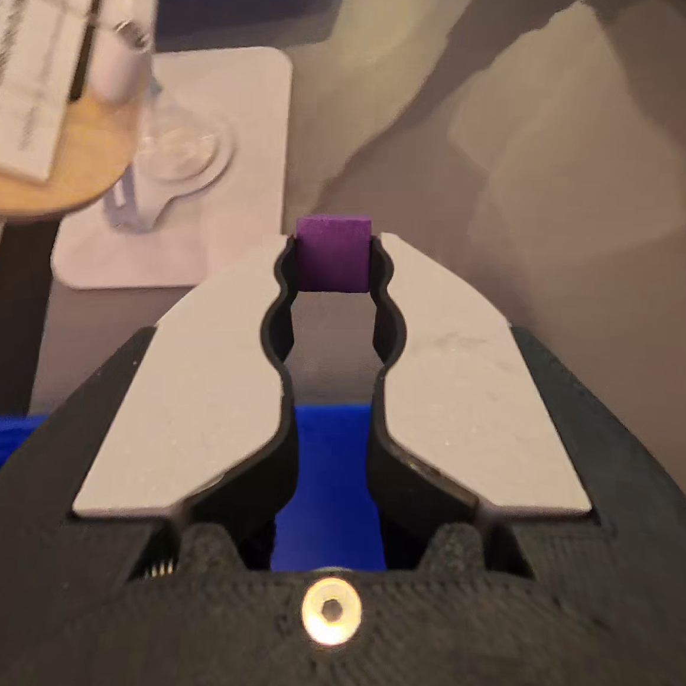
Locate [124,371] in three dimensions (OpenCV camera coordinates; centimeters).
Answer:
(-3.8, 0.4, 8.4)

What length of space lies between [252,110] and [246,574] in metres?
0.39

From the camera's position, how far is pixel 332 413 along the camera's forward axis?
200 mm

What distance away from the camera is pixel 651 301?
30.6cm

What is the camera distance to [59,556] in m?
0.06

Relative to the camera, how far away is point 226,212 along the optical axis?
13.42 inches

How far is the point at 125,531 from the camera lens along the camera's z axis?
6.3cm

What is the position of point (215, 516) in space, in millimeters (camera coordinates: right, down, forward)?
(-18, 23, 69)

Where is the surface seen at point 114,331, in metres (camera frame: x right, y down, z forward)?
(-0.158, -0.011, 0.325)

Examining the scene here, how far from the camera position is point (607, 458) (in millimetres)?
72

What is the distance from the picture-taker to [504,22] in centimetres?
38.0

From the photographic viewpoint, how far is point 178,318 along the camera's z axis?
95 mm

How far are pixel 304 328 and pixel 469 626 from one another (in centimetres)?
27.0

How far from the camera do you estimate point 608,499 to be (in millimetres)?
67
